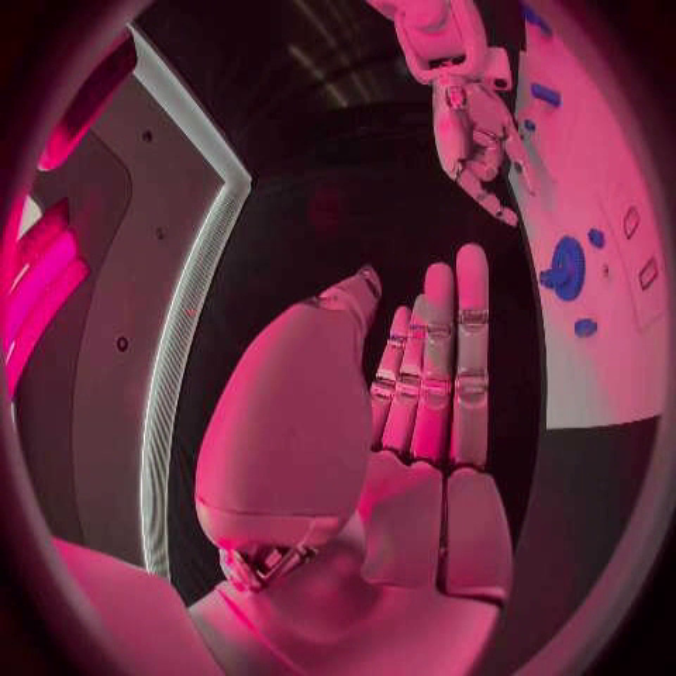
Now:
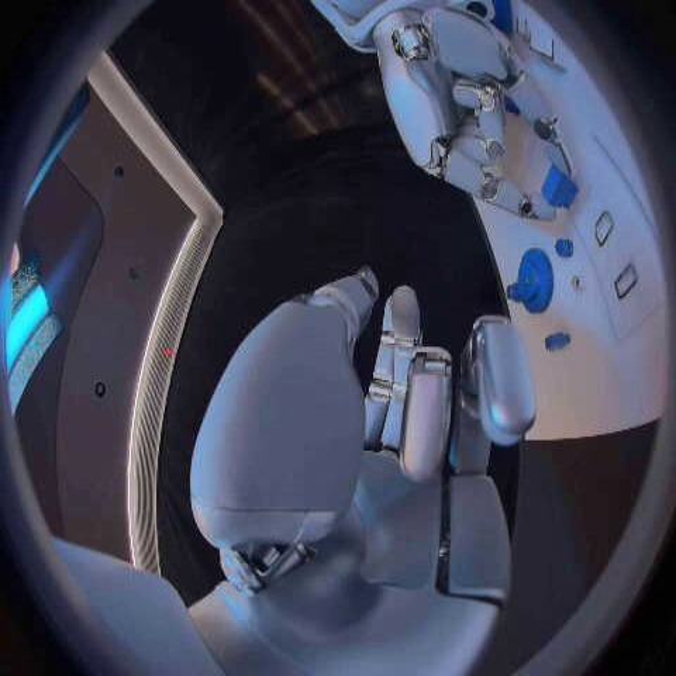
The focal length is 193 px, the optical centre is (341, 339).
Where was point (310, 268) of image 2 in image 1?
[339, 239]
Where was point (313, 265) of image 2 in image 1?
[342, 236]
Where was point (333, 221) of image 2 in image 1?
[364, 195]
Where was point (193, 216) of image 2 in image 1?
[221, 182]
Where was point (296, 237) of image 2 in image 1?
[326, 207]
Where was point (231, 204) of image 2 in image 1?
[261, 173]
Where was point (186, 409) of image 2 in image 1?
[207, 369]
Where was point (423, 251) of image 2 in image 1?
[454, 234]
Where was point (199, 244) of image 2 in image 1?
[226, 210]
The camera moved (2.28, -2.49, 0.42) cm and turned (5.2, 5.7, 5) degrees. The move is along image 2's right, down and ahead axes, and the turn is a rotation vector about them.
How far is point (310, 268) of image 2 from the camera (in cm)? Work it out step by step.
Same point in image 1: (339, 239)
Lens distortion: too large to triangulate
Estimated depth ≈ 90.5 cm
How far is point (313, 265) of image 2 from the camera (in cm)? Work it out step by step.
Same point in image 1: (342, 236)
Lens distortion: too large to triangulate
Estimated depth ≈ 90.4 cm
